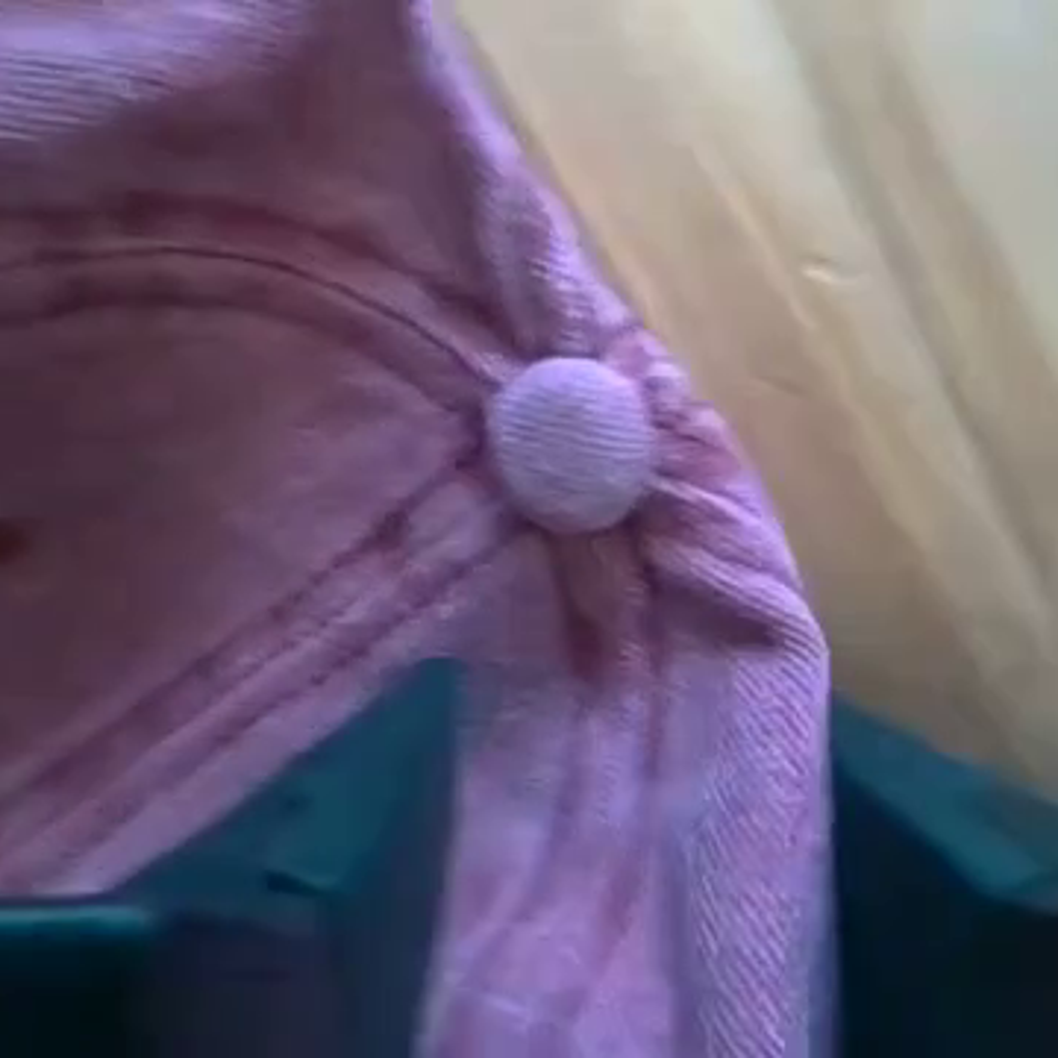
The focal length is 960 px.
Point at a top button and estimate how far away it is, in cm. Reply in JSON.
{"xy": [568, 442], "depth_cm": 10.0}
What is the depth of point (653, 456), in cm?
10.1
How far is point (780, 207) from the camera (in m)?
0.10
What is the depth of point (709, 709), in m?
0.10
